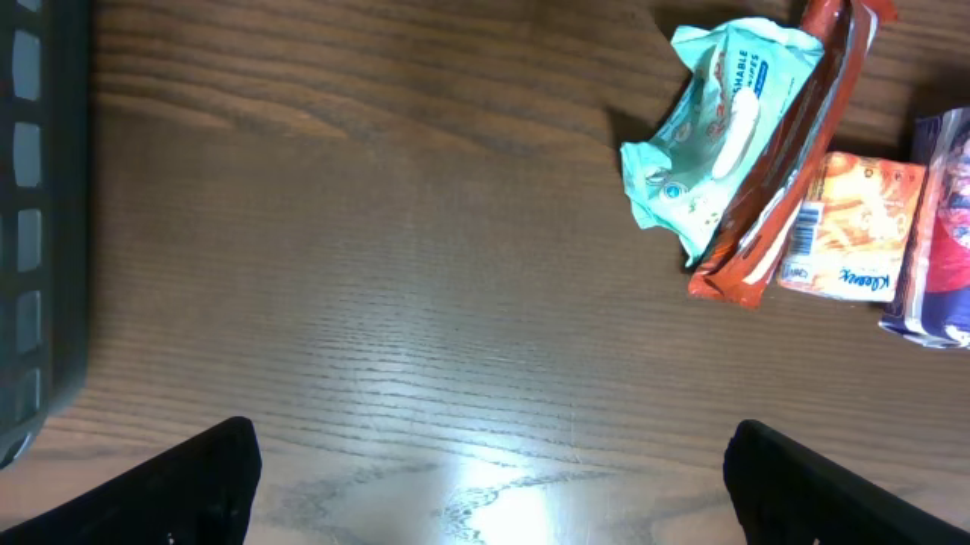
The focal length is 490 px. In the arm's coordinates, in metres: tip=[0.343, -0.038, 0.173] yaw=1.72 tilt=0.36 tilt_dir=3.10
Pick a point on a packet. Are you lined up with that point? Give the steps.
Packet: at (854, 220)
Where the gripper would land: (464, 300)
Error right in the picture ≈ 0.199 m
Error up in the picture ≈ 0.046 m
Picture right, in the arm's axes = (cos(yaw), sin(yaw)) = (cos(1.72), sin(1.72)) = (-0.149, 0.989)
Picture up, in the arm's axes = (-sin(yaw), cos(yaw)) = (-0.989, -0.149)
Move = error right × picture right + error up × picture up = 0.199 × (-0.149, 0.989) + 0.046 × (-0.989, -0.149) = (-0.075, 0.190) m
Target = tip + move = (0.343, -0.038) + (-0.075, 0.190) = (0.268, 0.152) m
Distance to move = √((-0.075)² + 0.190²) = 0.204 m
Lined up (within 0.02 m)? 0.204 ≥ 0.02, so no
